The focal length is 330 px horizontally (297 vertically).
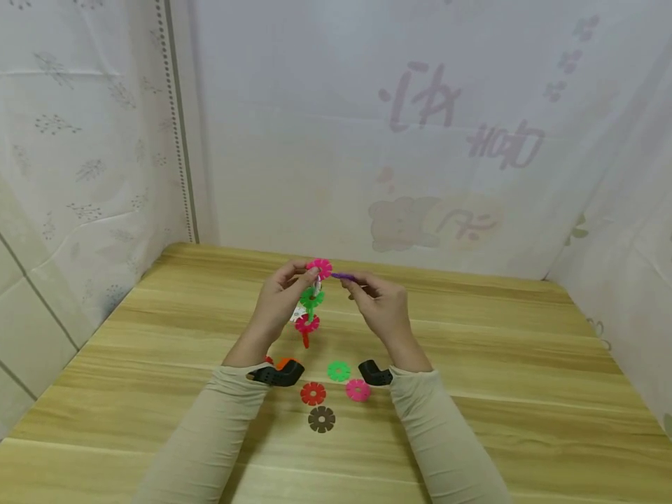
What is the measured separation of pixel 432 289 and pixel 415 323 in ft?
0.425

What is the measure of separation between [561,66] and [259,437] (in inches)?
31.50

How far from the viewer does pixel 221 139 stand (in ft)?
2.052

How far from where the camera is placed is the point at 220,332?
0.612m

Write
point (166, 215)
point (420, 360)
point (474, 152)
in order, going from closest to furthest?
point (420, 360) → point (474, 152) → point (166, 215)

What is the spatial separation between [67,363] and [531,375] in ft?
2.686

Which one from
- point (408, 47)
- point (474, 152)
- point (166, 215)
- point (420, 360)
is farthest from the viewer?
point (166, 215)

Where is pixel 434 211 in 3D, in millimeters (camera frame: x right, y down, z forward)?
(219, -101, 726)

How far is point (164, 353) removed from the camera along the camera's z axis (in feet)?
1.859

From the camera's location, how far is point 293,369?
0.450 m

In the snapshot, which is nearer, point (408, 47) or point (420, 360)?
point (420, 360)

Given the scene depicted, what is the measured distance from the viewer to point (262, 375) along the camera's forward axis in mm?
438

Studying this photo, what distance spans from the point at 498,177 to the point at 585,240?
27.0 centimetres

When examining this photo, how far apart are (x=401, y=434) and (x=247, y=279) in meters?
0.450

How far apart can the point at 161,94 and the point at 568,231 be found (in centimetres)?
89.1

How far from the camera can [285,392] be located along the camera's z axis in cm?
53.7

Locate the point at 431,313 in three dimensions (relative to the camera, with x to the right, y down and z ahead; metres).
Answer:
(0.202, 0.145, 0.688)

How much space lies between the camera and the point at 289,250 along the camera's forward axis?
809 mm

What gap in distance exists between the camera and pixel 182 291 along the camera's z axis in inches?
27.32

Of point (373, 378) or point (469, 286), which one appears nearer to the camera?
point (373, 378)

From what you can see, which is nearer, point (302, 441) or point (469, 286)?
point (302, 441)

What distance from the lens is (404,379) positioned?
0.444 meters

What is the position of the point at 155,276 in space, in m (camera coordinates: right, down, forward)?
(-0.400, 0.062, 0.726)
